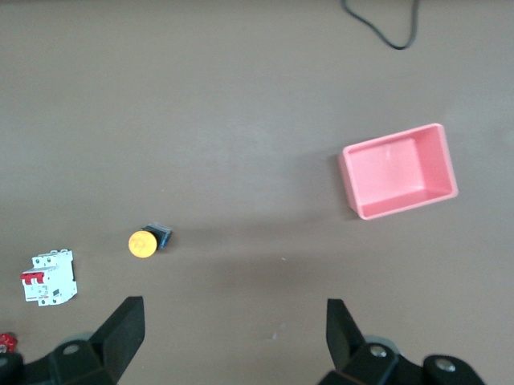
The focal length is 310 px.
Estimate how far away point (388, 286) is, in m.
0.52
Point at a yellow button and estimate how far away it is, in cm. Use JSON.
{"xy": [141, 242], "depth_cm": 43.6}
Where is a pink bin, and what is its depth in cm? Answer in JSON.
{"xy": [400, 172], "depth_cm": 51.0}
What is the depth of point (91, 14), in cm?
49.8
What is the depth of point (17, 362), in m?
0.10
